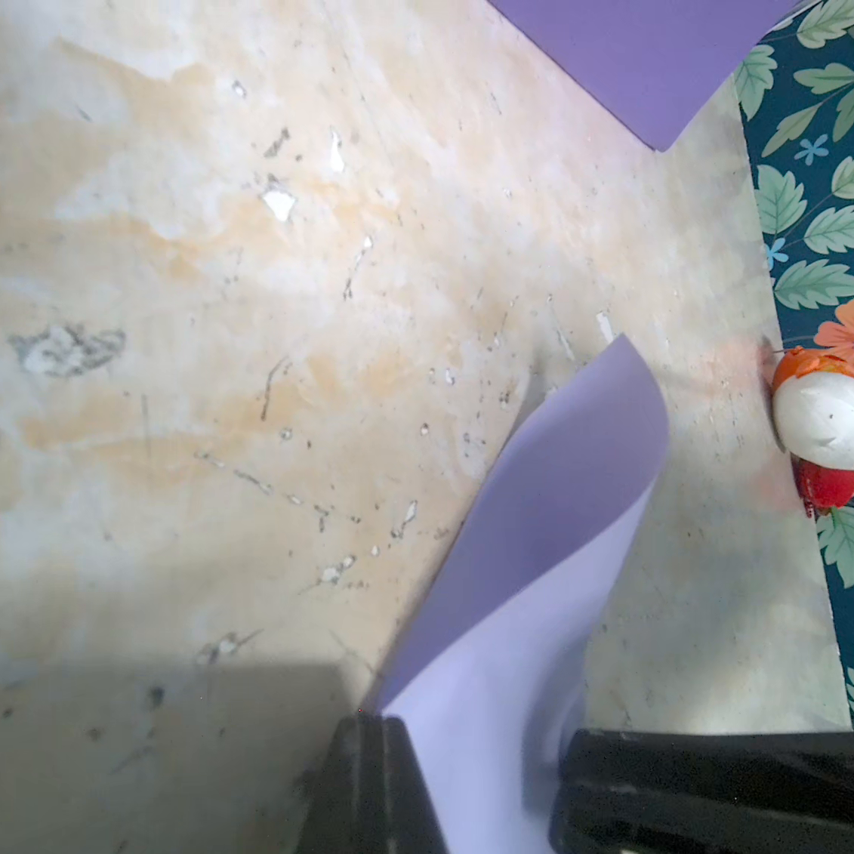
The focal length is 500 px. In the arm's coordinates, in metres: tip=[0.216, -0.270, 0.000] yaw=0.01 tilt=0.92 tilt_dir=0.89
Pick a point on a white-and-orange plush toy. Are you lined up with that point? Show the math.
White-and-orange plush toy: pixel (830, 415)
Where the gripper would land if lowered vertically: (375, 742)
Offset right in the image ≈ 0.404 m
Offset up in the image ≈ 0.125 m
Image right, in the arm's axes = (cos(yaw), sin(yaw)) = (cos(0.01), sin(0.01)) = (1.000, 0.010)
Image up, in the arm's axes = (-sin(yaw), cos(yaw)) = (-0.010, 1.000)
Move = offset right * image right + offset up * image up = 0.404 * (1.000, 0.010) + 0.125 * (-0.010, 1.000) = (0.403, 0.129) m
Goal = tip + move = (0.216, -0.270) + (0.403, 0.129) = (0.619, -0.141) m
Distance to move = sqrt(0.403^2 + 0.129^2) = 0.423 m
Lined up (within 0.02 m)? 0.423 >= 0.02, so no
